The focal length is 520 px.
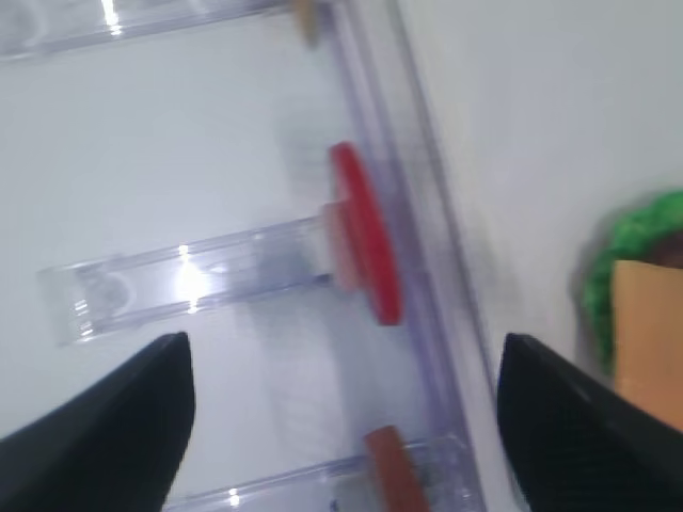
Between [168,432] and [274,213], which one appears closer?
[168,432]

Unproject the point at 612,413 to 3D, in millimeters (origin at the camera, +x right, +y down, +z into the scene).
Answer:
(42, 28, 82)

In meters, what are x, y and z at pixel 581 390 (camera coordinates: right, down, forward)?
(0.040, 0.027, 0.089)

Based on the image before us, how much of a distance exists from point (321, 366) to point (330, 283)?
0.044 m

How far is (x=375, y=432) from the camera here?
0.899 ft

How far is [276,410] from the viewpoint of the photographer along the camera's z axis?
271mm

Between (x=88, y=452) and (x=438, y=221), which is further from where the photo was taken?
(x=438, y=221)

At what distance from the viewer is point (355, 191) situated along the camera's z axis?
0.654 feet

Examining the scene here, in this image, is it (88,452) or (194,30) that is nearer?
(88,452)

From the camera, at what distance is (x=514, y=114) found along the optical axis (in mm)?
281

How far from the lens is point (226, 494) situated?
26.9 centimetres

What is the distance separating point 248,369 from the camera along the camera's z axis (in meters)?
0.268

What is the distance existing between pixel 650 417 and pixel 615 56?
26.2 centimetres

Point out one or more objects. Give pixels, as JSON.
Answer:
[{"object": "red tomato slice", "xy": [362, 236]}]

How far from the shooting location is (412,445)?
0.279 m

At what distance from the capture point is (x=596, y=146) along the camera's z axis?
287 millimetres

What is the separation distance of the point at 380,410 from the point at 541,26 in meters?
0.222

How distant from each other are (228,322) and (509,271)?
0.151m
